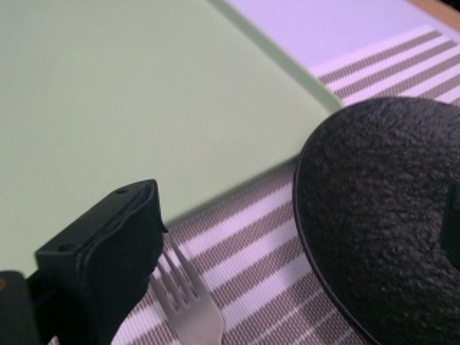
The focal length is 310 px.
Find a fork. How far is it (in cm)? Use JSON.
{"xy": [191, 311], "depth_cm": 16.5}
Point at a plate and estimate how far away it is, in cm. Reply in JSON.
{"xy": [397, 147], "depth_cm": 23.8}
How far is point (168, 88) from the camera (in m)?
0.263
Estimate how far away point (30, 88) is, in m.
0.245
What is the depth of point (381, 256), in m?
0.185
